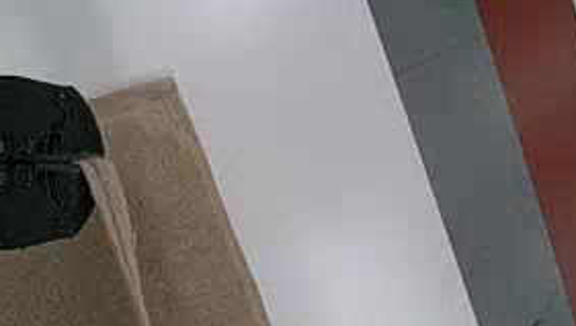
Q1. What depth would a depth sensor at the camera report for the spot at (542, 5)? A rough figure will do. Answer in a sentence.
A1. The distance between the lens and the spot at (542, 5) is 89 inches.

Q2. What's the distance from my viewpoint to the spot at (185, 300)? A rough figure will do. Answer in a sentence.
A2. From the viewpoint of this photo, the spot at (185, 300) is 11 inches away.

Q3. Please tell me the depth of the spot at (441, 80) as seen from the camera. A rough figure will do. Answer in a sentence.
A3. The distance between the lens and the spot at (441, 80) is 69 inches.

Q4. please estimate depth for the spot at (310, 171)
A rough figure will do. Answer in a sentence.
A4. From the look of it, the spot at (310, 171) is 14 inches from the camera.

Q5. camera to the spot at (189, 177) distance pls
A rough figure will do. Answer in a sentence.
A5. The spot at (189, 177) has a depth from the camera of 12 inches.

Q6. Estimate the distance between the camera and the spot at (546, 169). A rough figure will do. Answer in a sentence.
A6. The z-distance from the camera to the spot at (546, 169) is 84 inches.

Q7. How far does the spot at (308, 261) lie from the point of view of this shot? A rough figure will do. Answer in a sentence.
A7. From the lens, the spot at (308, 261) is about 14 inches away.

